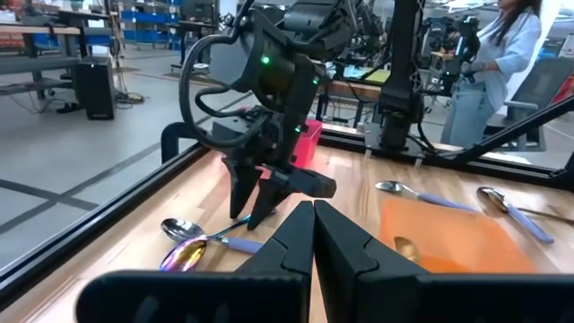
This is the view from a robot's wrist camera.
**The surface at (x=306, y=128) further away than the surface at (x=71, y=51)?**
No.

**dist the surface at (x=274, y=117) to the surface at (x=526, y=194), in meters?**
Approximately 0.535 m.

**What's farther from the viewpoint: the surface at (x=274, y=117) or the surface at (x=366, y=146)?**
The surface at (x=366, y=146).

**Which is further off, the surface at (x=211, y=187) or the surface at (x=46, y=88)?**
The surface at (x=46, y=88).

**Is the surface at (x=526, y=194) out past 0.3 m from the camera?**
Yes.

